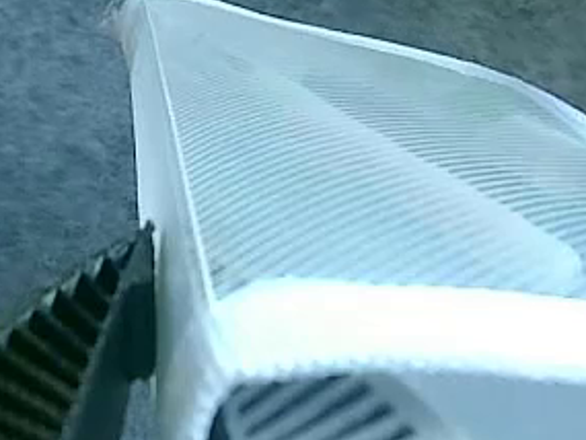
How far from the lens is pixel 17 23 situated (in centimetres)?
36.5

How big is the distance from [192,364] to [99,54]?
0.938 ft

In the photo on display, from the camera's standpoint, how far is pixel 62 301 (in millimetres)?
119

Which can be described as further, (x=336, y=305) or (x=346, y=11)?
(x=346, y=11)

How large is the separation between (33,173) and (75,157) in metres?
0.02

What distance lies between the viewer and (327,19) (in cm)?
39.0

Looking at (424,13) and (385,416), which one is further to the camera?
(424,13)

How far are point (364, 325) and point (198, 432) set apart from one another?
0.070 feet

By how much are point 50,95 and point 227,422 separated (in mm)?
286

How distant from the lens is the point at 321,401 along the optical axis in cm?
10.2

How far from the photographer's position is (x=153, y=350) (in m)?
0.13

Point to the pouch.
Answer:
(420, 184)

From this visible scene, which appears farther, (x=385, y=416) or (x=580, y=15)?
(x=580, y=15)

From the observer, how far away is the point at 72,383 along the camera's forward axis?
0.346 feet

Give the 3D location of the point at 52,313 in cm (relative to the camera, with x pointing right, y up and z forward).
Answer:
(-3.0, -1.2, 11.6)

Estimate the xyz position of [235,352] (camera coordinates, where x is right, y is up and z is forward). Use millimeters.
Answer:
(-6, -14, 101)

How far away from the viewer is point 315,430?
9.8 cm

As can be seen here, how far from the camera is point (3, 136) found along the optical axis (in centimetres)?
35.4
